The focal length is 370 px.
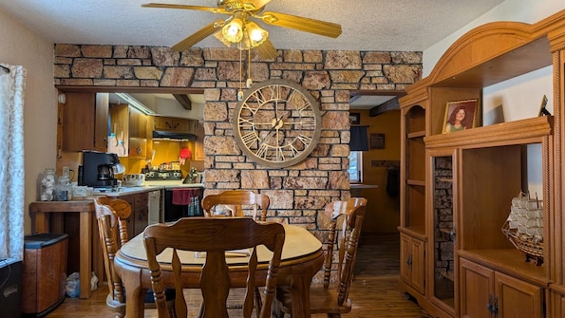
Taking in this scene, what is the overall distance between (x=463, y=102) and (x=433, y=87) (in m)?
0.27

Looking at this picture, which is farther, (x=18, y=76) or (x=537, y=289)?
(x=18, y=76)

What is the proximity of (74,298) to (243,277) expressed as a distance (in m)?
2.61

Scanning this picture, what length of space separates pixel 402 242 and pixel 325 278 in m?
1.51

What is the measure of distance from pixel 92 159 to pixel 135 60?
4.73 ft

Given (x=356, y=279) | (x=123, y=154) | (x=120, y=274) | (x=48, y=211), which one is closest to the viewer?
(x=120, y=274)

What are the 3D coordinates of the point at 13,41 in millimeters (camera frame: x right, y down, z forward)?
(-2232, -978, 3022)

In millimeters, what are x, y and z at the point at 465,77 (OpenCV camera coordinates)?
(1380, -615, 2800)

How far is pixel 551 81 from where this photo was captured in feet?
7.70

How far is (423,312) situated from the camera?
122 inches

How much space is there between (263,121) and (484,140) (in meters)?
2.09

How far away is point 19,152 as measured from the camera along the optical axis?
2.84m

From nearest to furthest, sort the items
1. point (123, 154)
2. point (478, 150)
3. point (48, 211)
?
point (478, 150)
point (48, 211)
point (123, 154)

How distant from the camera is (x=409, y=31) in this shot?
334cm

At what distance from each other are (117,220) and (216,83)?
2103 mm

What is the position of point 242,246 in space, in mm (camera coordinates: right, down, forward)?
(-143, 313, 1316)

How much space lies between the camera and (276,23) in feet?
7.44

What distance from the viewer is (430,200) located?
2.96m

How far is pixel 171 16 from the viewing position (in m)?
2.98

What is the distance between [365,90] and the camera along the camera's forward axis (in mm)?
3899

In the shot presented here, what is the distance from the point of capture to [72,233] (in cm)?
355

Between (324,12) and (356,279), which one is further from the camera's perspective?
(356,279)

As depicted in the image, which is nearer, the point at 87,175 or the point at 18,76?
the point at 18,76
